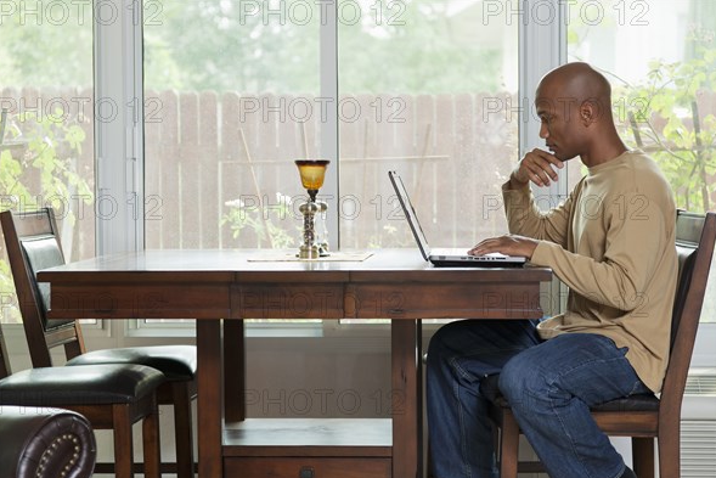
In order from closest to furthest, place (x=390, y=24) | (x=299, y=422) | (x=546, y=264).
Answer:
(x=546, y=264) < (x=299, y=422) < (x=390, y=24)

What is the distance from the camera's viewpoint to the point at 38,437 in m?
2.56

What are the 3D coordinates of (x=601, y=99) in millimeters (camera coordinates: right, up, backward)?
(647, 372, -4590)

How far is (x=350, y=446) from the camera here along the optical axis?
448 cm

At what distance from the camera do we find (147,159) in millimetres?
6020

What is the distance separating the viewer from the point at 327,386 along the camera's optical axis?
5911 mm

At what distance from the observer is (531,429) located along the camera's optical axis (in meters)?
4.17

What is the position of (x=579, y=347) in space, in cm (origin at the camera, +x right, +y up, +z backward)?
(54, -26, -421)

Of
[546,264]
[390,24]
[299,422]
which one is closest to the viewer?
[546,264]

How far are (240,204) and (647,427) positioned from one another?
219 centimetres

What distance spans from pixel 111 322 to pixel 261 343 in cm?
53

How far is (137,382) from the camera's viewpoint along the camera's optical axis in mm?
4444

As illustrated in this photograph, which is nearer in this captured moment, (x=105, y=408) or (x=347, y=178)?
(x=105, y=408)

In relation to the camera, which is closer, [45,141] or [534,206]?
[534,206]

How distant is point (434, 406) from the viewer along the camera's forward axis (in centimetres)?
472

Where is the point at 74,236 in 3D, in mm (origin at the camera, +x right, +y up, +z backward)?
(-994, 9, -6054)

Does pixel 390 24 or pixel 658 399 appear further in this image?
pixel 390 24

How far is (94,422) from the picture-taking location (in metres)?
4.34

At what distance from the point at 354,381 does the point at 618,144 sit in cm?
168

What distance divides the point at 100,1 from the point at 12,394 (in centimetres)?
196

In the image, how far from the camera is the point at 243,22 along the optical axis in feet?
19.4

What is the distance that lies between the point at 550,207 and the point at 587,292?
5.44 ft

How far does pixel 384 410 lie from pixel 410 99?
1.07 m
